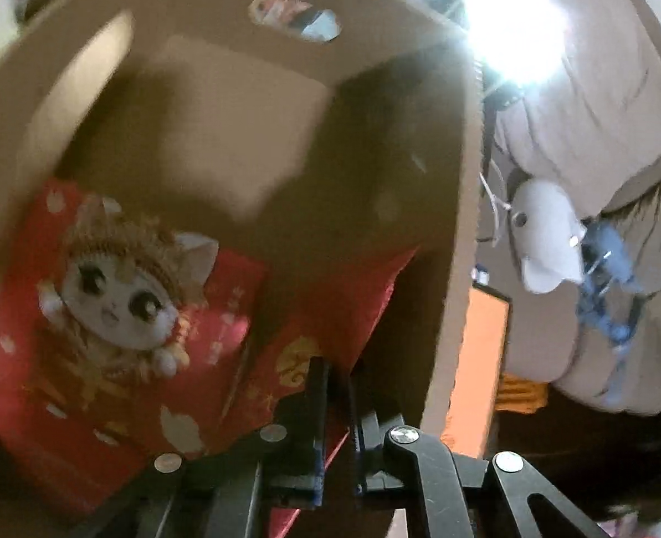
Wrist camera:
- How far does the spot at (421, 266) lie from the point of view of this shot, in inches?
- The spot at (421, 266) sits about 5.5 inches away.
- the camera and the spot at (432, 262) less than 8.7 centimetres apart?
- no
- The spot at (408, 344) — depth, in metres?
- The spot at (408, 344) sits about 0.127 metres away.
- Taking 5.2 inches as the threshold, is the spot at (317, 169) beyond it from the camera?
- yes
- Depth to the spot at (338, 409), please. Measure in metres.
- 0.106 metres from the camera.
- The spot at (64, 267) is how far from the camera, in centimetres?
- Roughly 14.2 centimetres from the viewpoint.
